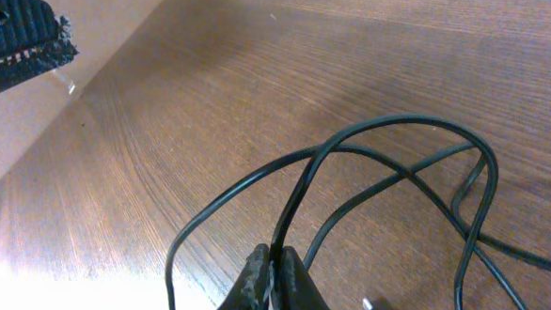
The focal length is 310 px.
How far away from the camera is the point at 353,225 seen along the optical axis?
0.197m

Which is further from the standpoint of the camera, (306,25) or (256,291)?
(306,25)

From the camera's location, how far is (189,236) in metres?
0.265

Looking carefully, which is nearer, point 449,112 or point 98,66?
point 449,112

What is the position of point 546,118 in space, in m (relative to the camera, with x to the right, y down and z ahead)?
(0.155, -0.021, 0.170)

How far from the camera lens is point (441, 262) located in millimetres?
163

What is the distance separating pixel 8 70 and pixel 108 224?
0.633 ft

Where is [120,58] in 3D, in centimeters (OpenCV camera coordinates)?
(-29.5, -18.4, 58.0)

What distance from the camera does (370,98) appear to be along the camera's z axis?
239 millimetres

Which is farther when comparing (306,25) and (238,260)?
(306,25)

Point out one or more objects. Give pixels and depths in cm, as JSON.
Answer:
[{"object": "loose plug", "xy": [368, 305], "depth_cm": 17.1}]

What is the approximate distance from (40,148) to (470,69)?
66.7 cm

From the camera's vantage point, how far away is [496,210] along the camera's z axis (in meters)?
0.161

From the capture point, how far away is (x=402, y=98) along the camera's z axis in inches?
8.83

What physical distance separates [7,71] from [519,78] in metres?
0.323

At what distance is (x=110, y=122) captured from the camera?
0.462 m

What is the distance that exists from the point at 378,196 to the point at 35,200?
0.508m

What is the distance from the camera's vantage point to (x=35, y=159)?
0.546 meters
